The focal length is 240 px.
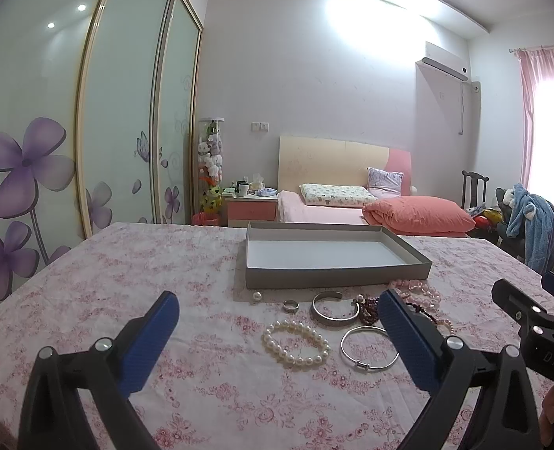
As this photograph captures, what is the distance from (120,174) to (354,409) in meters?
1.391

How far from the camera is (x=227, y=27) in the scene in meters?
1.878

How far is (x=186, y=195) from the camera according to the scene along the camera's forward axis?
225.3 cm

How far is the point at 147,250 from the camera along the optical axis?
1.412 feet

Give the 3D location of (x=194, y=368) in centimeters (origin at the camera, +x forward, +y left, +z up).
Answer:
(19.8, 8.1, -14.1)

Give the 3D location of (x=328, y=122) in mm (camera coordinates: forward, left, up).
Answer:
(2269, -522, 1048)

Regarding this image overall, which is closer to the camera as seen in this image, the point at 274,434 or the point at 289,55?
the point at 274,434

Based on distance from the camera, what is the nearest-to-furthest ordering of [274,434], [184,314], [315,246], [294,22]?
[274,434], [184,314], [315,246], [294,22]

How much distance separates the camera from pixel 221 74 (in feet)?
6.755

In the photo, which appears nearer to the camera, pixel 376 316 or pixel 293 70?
pixel 376 316

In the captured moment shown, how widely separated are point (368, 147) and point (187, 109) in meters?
1.857

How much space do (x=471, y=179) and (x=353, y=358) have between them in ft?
9.545

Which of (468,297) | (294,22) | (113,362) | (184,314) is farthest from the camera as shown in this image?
(294,22)

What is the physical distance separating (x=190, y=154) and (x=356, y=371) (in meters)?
2.397

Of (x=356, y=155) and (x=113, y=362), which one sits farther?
(x=356, y=155)

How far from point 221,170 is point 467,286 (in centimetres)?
219.6

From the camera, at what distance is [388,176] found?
2.282m

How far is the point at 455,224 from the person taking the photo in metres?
1.248

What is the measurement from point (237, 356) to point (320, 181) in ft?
7.468

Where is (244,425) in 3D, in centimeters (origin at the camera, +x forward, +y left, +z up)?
(14.4, 2.7, -16.2)

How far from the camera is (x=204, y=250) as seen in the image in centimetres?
45.4

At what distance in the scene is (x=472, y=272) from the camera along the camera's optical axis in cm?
39.4

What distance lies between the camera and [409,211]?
129.6 cm
